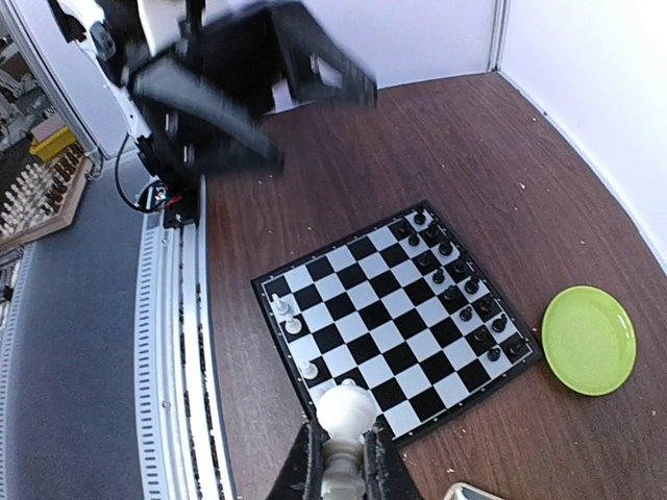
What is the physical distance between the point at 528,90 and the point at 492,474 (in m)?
0.78

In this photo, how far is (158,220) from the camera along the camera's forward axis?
580 millimetres

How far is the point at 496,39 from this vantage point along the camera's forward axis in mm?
708

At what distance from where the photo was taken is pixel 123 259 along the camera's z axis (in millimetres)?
541

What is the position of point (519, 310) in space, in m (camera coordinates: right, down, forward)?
(0.238, 0.084, 0.420)

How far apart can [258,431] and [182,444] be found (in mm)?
106

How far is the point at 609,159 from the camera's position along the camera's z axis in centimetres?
52.0

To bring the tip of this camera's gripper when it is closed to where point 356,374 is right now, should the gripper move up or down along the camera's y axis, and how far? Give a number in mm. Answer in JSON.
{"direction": "down", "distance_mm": 91}

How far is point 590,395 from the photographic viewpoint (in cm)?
32.8

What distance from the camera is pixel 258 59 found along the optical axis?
0.593 ft

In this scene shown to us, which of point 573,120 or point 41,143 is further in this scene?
point 41,143

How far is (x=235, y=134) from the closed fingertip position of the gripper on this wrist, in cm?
11.4

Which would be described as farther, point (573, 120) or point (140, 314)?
point (573, 120)

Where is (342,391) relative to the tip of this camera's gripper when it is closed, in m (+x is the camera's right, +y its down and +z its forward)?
(-0.001, -0.010, 0.012)

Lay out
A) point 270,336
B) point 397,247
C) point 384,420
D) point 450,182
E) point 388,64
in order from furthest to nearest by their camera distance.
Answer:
point 388,64 > point 450,182 > point 397,247 > point 270,336 > point 384,420

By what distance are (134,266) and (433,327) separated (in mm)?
477

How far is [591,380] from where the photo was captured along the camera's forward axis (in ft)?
1.12

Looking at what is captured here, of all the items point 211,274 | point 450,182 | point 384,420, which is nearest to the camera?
point 384,420

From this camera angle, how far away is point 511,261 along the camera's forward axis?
460 millimetres

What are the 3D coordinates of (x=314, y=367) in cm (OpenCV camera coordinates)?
(-2.8, 13.8, 39.3)

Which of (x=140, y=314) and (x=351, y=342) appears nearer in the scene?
(x=351, y=342)

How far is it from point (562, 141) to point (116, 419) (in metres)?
0.90

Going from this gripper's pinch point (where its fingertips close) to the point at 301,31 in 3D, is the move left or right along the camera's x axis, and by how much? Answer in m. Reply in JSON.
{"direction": "left", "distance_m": 0.020}

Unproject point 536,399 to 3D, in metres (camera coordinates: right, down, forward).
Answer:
(0.238, 0.183, 0.354)

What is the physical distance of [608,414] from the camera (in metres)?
0.32

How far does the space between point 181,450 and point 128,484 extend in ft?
0.34

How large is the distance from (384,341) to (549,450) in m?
0.25
